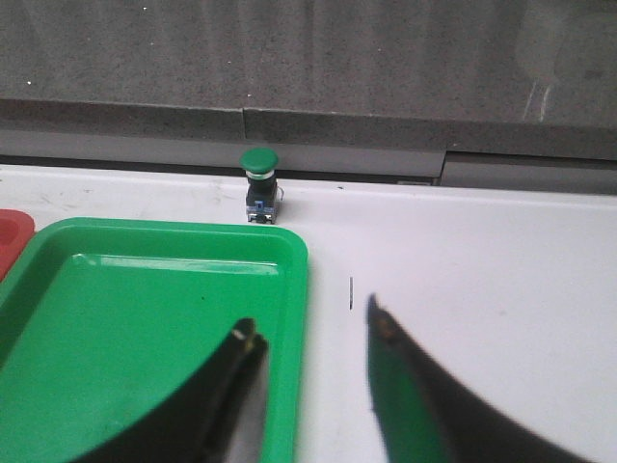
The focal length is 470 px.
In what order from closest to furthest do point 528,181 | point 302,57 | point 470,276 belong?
1. point 470,276
2. point 528,181
3. point 302,57

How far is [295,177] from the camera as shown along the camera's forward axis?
22.68 inches

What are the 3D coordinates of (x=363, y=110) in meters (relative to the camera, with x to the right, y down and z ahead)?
(0.062, -0.116, 0.501)

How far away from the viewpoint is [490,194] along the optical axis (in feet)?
1.793

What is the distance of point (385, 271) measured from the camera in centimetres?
46.1

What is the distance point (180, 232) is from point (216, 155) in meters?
0.124

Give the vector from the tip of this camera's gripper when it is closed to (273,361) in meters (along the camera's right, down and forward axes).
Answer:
(-0.029, 0.082, 0.269)

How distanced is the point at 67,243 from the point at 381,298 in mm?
304

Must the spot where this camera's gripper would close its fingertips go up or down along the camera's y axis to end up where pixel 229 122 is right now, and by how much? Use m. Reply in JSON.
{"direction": "up", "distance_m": 0.138}

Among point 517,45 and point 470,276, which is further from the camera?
point 517,45

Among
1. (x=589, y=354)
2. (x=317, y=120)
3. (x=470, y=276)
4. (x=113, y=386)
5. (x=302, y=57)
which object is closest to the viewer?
(x=113, y=386)

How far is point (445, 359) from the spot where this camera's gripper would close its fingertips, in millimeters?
305

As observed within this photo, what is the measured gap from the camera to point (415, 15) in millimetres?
698

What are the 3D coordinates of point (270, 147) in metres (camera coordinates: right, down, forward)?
(-0.040, -0.083, 0.540)

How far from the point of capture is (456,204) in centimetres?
53.3

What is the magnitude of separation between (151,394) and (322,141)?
449 mm

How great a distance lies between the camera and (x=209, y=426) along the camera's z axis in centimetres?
11.2

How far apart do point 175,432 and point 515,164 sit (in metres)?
0.518

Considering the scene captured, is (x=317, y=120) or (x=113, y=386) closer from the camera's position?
(x=113, y=386)

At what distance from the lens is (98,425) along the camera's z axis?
7.1 centimetres

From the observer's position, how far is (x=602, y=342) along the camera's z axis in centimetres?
40.5

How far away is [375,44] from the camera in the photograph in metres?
0.622

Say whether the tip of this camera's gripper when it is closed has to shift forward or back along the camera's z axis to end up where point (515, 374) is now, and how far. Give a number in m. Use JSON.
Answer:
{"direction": "back", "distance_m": 0.033}

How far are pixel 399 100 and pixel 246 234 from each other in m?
0.223

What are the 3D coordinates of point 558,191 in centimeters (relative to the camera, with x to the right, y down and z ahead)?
(29.4, -3.3, 55.5)

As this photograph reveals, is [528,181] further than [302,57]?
No

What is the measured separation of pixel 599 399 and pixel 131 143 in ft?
1.708
